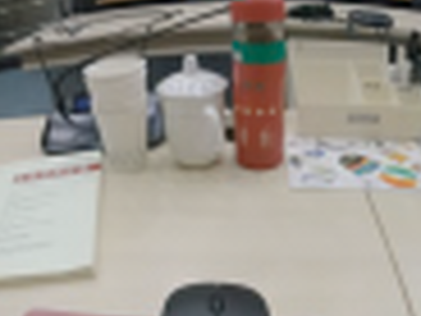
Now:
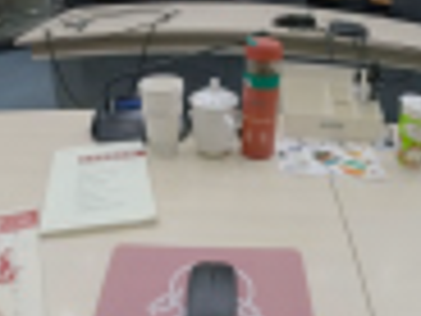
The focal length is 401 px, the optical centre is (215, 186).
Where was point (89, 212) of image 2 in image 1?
[2, 256]
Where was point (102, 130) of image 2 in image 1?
[53, 139]
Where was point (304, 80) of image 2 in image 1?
[322, 61]
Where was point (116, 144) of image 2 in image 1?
[68, 156]
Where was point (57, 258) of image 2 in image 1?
out of view
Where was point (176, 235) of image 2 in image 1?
[118, 296]
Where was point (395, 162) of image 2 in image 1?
out of view
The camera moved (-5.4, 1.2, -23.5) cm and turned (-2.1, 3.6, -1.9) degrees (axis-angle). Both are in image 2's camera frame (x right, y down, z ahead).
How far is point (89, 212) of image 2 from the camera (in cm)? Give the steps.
In image 1: (2, 256)
Lens distortion: too large to triangulate
Estimated depth: about 59.7 cm
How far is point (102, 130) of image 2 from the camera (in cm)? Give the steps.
In image 1: (53, 139)
Lens distortion: too large to triangulate
Estimated depth: about 80.7 cm
